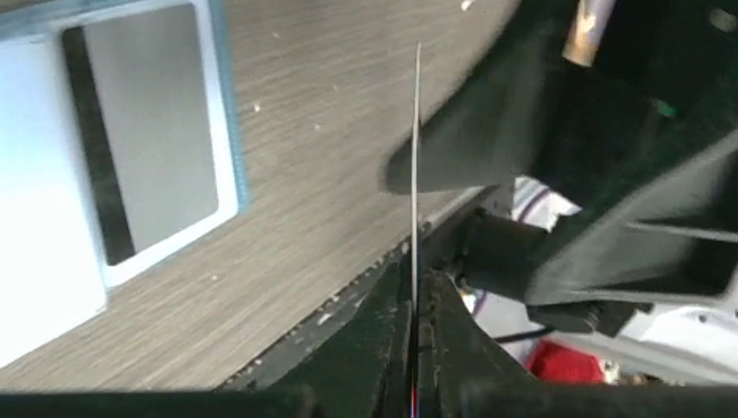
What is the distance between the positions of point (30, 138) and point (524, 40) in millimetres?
161

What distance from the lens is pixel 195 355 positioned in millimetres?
314

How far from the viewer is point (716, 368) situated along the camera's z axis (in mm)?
471

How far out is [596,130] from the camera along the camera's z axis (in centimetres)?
24.8

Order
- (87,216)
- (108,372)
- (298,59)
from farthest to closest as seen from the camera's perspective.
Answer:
(298,59) → (108,372) → (87,216)

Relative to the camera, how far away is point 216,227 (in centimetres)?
30.2

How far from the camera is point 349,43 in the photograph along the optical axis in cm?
35.6

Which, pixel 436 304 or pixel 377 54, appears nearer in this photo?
pixel 436 304

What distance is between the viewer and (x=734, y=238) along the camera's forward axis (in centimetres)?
20.0

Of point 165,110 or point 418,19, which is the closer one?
point 165,110

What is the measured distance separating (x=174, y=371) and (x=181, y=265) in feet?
0.16

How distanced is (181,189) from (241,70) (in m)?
0.06

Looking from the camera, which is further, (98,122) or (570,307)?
(570,307)

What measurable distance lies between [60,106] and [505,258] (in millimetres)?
370

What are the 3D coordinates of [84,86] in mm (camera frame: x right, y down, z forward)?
(-89, -39, 221)

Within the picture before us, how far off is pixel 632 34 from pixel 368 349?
0.19 meters

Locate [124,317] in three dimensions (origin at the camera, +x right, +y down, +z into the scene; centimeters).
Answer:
(-9.3, 4.1, 27.1)

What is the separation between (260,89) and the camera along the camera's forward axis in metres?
0.31

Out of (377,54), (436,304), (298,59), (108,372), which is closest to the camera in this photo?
(436,304)

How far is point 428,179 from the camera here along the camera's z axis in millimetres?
239

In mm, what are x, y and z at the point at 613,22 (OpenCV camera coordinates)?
(89, -68, 240)

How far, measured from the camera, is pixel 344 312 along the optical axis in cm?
42.4

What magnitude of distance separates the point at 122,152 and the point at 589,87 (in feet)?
0.55
